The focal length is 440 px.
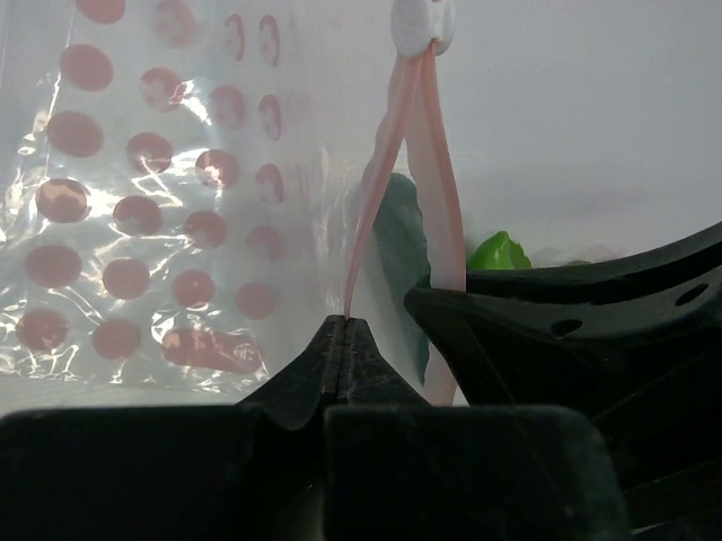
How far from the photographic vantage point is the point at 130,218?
277 mm

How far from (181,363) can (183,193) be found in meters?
0.114

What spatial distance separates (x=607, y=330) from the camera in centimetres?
10.9

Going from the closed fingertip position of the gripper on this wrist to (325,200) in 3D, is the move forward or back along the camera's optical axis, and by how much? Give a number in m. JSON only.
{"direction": "forward", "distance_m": 0.166}

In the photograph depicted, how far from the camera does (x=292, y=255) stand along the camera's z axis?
313 millimetres

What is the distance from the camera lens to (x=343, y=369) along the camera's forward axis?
0.318 ft

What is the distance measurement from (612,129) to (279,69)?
0.290 meters

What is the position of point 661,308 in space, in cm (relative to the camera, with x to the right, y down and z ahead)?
(7.1, 0.8, 10.5)

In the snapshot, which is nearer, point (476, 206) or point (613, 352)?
point (613, 352)

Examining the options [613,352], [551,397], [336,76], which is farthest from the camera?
[336,76]

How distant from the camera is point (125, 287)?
28.2 cm

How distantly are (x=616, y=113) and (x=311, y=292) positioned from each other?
12.20 inches

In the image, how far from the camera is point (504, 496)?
0.030 metres

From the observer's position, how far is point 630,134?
392 millimetres

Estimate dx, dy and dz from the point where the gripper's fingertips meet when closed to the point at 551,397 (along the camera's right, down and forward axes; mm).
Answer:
(61, 19, -20)

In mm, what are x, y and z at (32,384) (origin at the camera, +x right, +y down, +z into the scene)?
(-207, 67, 272)

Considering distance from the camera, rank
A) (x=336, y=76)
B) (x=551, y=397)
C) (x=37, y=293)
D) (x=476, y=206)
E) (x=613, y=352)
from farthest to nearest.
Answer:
(x=476, y=206), (x=336, y=76), (x=37, y=293), (x=551, y=397), (x=613, y=352)

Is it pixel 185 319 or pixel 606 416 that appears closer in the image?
pixel 606 416

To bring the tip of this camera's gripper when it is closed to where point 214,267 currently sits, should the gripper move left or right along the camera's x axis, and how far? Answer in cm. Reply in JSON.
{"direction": "left", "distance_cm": 9.5}

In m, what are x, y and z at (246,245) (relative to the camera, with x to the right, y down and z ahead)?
(-0.081, -0.022, 0.302)

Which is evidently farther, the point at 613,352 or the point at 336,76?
the point at 336,76

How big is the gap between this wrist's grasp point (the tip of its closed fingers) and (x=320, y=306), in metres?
0.176

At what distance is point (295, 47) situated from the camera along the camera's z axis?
0.295 m

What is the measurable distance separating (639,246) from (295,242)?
1.060 ft

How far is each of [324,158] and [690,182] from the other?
362 millimetres

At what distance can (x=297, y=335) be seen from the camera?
321 mm
